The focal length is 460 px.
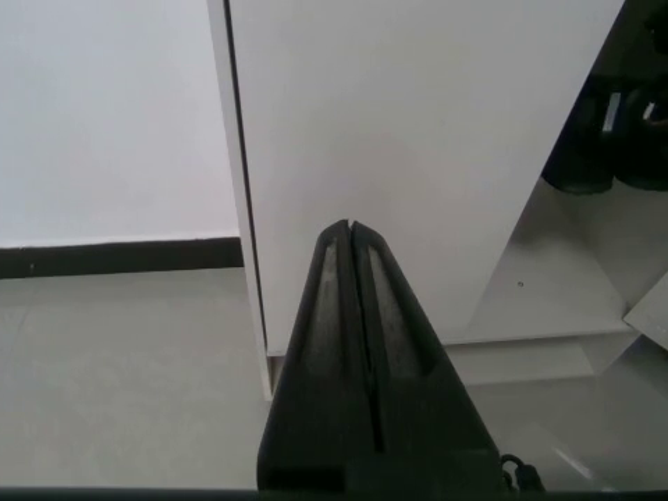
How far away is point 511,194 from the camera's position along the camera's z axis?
43.5cm

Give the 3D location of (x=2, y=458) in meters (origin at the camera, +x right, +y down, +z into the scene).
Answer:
(-0.495, 0.310, 0.631)

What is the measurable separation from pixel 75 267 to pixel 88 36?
0.427 metres

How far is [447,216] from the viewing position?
0.445 m

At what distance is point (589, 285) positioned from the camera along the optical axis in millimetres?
697

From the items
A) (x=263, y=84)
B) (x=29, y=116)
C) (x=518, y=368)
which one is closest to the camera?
(x=263, y=84)

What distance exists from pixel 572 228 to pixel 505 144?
1.519ft

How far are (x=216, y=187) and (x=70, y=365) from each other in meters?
0.386

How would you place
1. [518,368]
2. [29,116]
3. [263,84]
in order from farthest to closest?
[518,368] → [29,116] → [263,84]

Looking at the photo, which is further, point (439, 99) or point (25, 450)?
point (25, 450)

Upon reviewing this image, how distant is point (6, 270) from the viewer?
79.0 cm

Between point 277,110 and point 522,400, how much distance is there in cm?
64.7

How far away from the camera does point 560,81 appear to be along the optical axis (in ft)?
1.170

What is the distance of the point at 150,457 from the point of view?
650mm

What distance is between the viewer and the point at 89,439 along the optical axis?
25.87 inches

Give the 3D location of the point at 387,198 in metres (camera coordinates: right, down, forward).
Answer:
(0.048, -0.048, 0.419)

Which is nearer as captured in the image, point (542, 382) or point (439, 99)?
point (439, 99)

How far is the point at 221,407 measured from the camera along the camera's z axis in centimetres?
70.3

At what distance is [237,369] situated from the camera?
741 millimetres

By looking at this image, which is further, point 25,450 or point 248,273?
point 25,450

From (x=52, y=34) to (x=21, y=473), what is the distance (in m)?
0.617

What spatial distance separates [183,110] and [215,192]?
0.500 feet

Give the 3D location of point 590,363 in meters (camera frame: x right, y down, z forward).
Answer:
(0.441, 0.196, 0.788)
